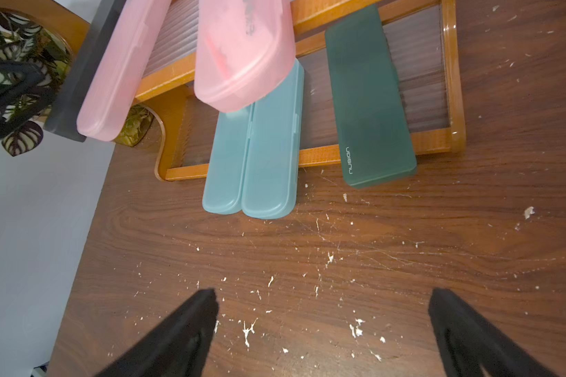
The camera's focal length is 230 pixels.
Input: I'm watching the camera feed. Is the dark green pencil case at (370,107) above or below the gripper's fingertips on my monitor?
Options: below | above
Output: above
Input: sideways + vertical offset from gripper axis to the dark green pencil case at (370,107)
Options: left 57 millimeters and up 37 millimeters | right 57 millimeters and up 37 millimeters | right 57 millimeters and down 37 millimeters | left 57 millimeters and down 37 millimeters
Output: right 57 millimeters and up 37 millimeters
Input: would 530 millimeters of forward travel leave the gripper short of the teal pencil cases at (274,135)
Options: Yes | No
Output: No
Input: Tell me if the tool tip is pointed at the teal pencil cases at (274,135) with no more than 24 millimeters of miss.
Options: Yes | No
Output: No
